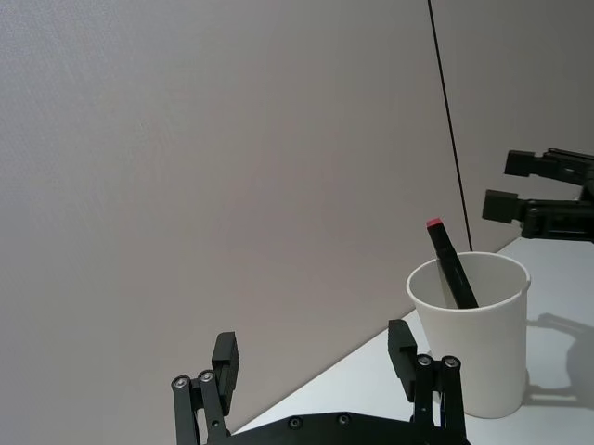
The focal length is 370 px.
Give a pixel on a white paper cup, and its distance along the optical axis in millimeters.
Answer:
(469,346), 262 millimeters

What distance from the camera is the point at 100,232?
27.9 centimetres

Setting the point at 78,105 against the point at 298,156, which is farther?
the point at 298,156

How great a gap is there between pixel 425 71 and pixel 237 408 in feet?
1.35

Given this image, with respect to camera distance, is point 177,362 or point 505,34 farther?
point 505,34

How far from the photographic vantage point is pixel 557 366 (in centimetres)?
32.3

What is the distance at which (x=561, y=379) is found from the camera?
31.0cm

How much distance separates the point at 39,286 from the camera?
26.3cm

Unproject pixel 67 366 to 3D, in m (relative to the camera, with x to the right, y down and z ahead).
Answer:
(-0.177, 0.115, 0.277)

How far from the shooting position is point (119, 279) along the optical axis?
28.9 centimetres

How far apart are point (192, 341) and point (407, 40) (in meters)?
0.38

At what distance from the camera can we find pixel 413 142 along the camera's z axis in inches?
16.54

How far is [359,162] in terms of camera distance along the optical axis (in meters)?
0.39

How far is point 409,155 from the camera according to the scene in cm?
42.0

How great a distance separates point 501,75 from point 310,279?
372 mm

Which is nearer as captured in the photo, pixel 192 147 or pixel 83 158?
pixel 83 158

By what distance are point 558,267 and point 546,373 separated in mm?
185

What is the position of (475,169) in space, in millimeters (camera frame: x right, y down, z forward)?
(232, -62, 477)
